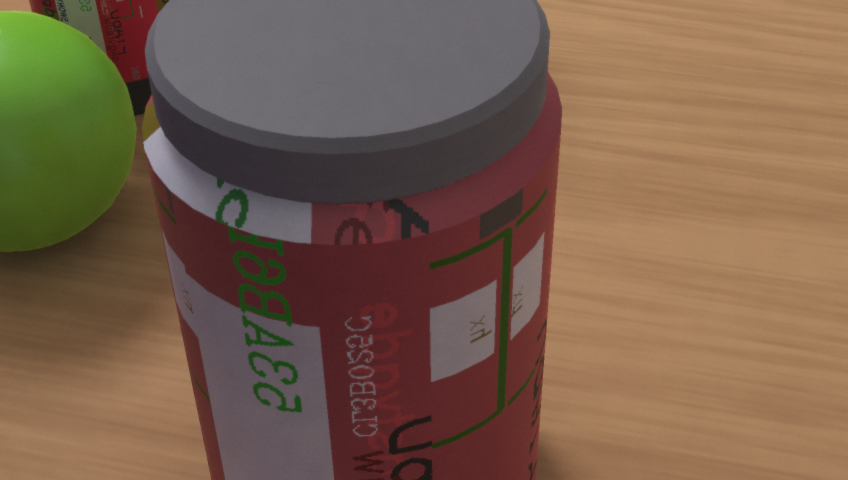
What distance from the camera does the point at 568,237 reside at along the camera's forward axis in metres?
0.41

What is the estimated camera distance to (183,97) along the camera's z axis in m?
0.23

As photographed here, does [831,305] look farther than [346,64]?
Yes

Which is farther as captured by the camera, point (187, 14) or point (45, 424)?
point (45, 424)

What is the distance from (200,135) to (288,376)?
2.17 inches

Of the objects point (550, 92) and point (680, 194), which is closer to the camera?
point (550, 92)

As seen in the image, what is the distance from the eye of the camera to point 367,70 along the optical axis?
23.0 centimetres

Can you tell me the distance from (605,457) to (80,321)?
6.47 inches

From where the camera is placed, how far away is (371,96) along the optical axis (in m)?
0.22

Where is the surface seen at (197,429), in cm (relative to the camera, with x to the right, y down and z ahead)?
(-6.4, 5.3, 34.7)

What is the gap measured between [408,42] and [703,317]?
177 mm

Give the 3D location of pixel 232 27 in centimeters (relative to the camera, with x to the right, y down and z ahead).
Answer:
(-3.8, -4.2, 24.2)

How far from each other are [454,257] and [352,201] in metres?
0.02

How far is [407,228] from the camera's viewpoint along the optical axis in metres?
0.23

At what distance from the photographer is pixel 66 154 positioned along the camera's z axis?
1.203 ft

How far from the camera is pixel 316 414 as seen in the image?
0.838 feet

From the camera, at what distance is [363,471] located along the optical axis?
26.7 cm

